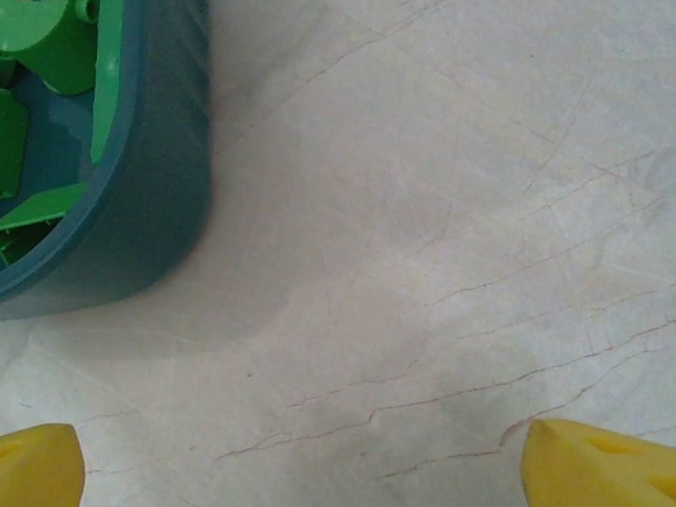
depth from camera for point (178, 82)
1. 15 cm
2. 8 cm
1

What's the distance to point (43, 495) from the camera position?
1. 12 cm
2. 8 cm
2

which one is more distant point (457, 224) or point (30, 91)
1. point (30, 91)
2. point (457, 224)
1

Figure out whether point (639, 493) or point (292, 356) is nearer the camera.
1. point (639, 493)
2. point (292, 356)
1

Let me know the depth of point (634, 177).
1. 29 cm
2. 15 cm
2

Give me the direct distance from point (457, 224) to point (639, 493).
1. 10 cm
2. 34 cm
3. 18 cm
1

